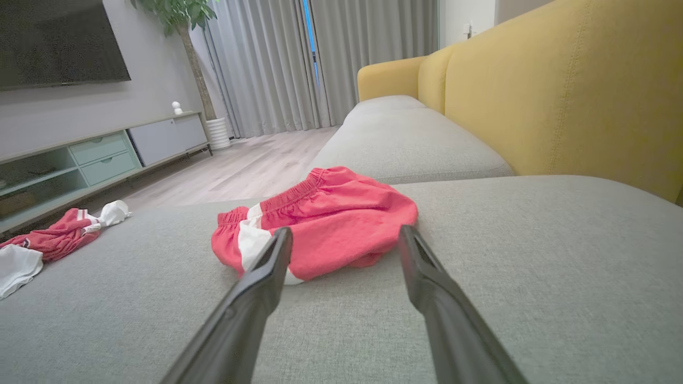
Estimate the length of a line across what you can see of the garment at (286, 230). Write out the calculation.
True size: about 22.2 cm
Edges: (213, 249), (411, 200)
Apparent size = sqrt((411 - 213)^2 + (249 - 200)^2) = 204 px
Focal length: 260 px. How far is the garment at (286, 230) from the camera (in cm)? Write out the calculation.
Depth = focal length * true size / apparent size = 260 * 22.2 / 204 = 28.3 cm
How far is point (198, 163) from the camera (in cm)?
273.6
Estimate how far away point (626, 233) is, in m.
0.27
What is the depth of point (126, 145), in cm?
202.1
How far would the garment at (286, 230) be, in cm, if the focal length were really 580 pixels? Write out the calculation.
Depth = focal length * true size / apparent size = 580 * 22.2 / 204 = 63.1 cm
